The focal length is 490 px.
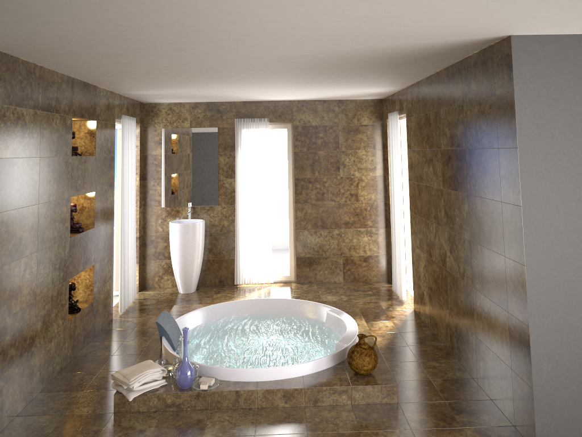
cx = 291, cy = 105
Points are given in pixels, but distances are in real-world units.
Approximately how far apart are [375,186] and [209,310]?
9.31 feet

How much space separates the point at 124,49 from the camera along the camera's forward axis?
333 cm

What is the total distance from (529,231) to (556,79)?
963 mm

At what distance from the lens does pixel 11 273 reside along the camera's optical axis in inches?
133

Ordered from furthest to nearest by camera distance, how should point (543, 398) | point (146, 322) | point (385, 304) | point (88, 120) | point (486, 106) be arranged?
point (385, 304), point (146, 322), point (88, 120), point (486, 106), point (543, 398)

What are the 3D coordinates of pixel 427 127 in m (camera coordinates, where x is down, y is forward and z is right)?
(0.22, 4.90, 1.36)

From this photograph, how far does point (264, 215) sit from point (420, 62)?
11.6ft

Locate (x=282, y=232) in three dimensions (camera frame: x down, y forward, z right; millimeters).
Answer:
(2388, 9242, -155)

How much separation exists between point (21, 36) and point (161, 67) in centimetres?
125

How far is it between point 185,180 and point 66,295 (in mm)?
2620

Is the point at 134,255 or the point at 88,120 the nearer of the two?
the point at 88,120

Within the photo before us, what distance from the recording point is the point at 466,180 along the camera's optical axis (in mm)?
3901

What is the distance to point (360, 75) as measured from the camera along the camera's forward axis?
472cm

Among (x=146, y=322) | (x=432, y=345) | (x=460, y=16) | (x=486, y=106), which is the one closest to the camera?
(x=460, y=16)

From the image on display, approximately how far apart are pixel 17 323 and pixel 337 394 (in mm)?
2305

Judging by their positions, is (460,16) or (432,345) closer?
(460,16)

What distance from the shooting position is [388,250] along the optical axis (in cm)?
673

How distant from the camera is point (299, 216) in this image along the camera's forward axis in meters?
6.74

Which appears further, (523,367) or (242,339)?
(242,339)

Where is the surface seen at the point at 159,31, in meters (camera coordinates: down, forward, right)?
(-0.43, 2.85, -0.76)

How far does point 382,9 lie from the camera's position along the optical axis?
8.17 feet

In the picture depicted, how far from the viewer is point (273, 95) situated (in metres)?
6.21

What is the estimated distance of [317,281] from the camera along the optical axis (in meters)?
6.67
